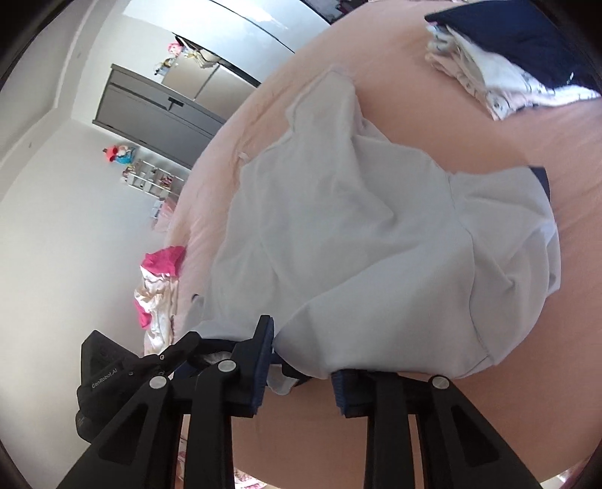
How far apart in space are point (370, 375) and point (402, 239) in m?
0.091

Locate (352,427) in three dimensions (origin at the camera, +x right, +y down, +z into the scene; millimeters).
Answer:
(35, 109, 119)

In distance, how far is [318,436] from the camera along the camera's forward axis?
5.14 inches

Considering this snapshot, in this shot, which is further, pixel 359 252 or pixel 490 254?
pixel 359 252

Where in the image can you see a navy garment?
[519, 49]

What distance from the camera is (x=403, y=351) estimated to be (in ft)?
0.262

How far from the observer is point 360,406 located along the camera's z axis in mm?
68

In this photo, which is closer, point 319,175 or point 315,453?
point 315,453

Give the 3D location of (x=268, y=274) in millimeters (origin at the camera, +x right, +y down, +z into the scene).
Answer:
(-29, 13, 219)

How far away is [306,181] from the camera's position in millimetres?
231

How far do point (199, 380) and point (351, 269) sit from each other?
0.118 meters

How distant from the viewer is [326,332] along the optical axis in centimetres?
9.6

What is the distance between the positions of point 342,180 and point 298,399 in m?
0.184

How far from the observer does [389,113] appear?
0.606ft

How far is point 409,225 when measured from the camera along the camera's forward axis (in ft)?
0.455

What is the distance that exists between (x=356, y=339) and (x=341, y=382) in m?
0.018

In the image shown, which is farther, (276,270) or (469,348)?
(276,270)

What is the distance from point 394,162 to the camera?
0.163 metres
